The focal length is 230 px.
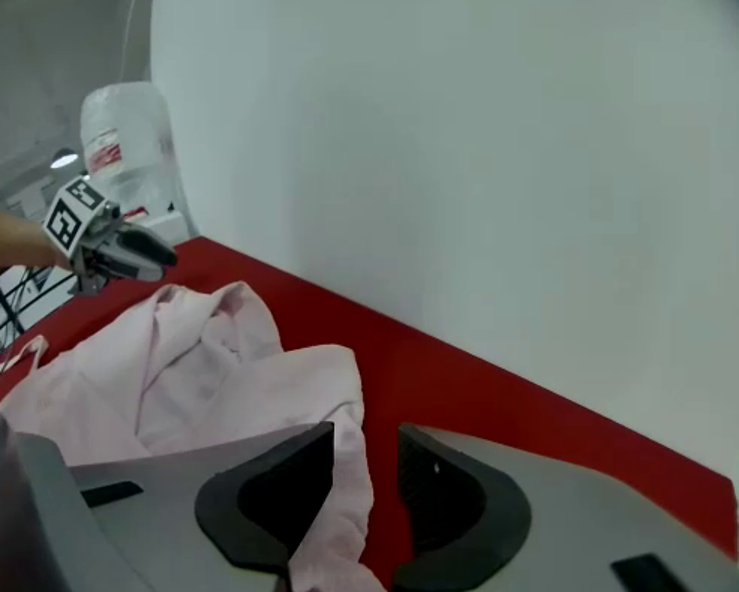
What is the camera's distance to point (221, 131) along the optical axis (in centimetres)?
31.8

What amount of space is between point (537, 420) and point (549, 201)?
0.538ft

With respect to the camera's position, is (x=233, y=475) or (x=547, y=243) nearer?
(x=233, y=475)

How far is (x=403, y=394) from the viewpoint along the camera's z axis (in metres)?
0.175

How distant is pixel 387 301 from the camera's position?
254 mm

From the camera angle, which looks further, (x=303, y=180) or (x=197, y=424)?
(x=303, y=180)

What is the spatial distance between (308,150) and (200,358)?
0.824ft

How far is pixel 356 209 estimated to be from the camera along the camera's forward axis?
22.8cm

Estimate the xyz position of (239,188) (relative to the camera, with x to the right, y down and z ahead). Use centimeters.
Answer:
(-23.2, -19.9, 35.6)

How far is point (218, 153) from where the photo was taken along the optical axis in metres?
0.356

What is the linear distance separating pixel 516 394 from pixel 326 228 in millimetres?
264

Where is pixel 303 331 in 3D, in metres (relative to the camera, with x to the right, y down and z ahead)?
(-0.073, 0.040, 0.243)

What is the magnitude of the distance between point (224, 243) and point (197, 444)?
0.522 metres

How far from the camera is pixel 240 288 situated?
10.31 inches

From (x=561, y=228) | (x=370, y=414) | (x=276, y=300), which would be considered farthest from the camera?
(x=276, y=300)

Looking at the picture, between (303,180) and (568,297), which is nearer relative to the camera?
(568,297)

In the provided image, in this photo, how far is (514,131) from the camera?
0.117 metres

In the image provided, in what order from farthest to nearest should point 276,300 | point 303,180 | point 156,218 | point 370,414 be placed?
point 156,218, point 276,300, point 303,180, point 370,414

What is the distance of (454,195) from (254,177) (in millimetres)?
311

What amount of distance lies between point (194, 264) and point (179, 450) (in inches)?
17.27

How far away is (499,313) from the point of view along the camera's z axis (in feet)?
0.579

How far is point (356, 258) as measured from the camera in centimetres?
25.8

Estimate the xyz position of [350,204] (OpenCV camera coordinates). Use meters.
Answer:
(-0.020, -0.096, 0.230)
